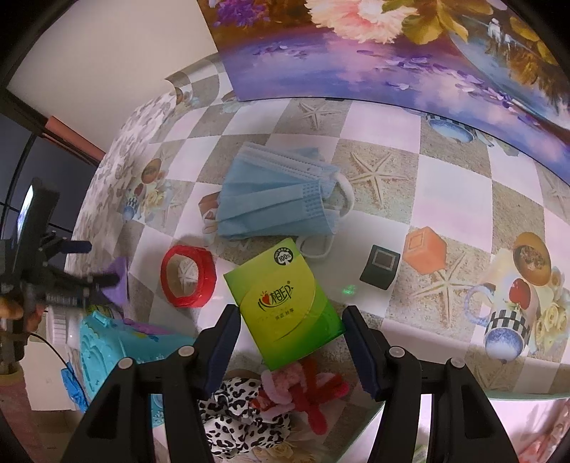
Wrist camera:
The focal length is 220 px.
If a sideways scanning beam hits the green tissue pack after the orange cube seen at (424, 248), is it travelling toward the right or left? left
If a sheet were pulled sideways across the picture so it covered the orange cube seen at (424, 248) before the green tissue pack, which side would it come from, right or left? right
